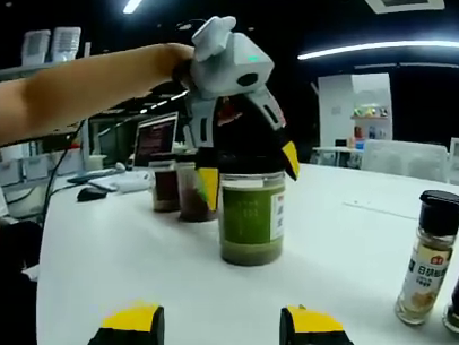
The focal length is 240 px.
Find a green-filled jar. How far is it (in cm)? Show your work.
Pixel: (252, 196)
Endpoints: (219, 211), (283, 213)
Size in the image = sqrt((283 - 219)**2 + (213 - 211)**2) = 64 px
True size ~ 7.1 cm
Distance from the camera = focal length * true size / size in the image = 240 * 7.1 / 64 = 26.6 cm
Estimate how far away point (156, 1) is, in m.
2.06
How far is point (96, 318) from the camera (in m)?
0.18
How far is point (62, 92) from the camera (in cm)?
23.8
